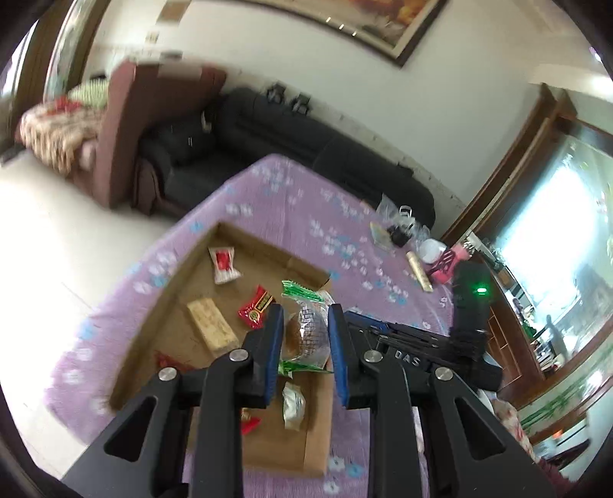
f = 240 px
In camera coordinates, the point at [506, 270] has a depth of 45.7 inches.
Between the point at [481, 243] and the point at [382, 314], the one that comes first in depth is the point at [382, 314].
From where the picture was taken, the point at [202, 137] is about 47.1 inches away.
The real-world distance between the point at [506, 270] and the point at [216, 121] is approximately 87.3 inches.
The point at [216, 121] lies at roughly 52.3 inches from the camera.
